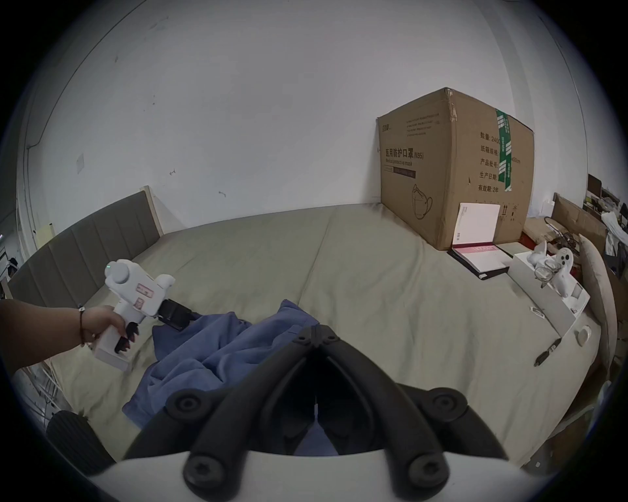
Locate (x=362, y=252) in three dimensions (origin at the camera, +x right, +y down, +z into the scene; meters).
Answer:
(0.144, 0.004, 0.538)

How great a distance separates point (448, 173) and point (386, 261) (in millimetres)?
319

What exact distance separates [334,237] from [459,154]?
489 millimetres

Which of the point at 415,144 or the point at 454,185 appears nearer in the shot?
the point at 454,185

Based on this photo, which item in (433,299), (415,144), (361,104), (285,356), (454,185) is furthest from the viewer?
(361,104)

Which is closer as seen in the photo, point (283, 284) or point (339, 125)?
point (283, 284)

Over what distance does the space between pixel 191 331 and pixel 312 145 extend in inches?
38.30

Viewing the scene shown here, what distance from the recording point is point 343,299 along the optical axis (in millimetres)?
374

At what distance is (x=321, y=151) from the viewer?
912mm

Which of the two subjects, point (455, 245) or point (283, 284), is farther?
point (455, 245)

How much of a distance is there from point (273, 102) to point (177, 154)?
0.663 m

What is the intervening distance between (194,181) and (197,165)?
0.105 m

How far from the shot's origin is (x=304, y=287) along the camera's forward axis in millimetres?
423

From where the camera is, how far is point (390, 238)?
0.605m

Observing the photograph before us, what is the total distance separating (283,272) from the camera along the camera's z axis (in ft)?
1.593

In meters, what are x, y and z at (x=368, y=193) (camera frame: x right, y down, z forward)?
(0.323, -0.339, 1.028)

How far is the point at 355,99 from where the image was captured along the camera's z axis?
768 mm

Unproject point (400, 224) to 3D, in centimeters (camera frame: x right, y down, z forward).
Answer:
(35.6, -11.1, 70.8)

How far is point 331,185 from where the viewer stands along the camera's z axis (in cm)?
100.4

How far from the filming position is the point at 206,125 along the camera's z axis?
78.8 centimetres

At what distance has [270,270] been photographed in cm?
50.2

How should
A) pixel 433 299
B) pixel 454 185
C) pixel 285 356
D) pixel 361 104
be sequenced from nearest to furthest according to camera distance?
pixel 285 356 → pixel 433 299 → pixel 454 185 → pixel 361 104

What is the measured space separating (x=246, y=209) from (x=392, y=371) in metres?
1.064
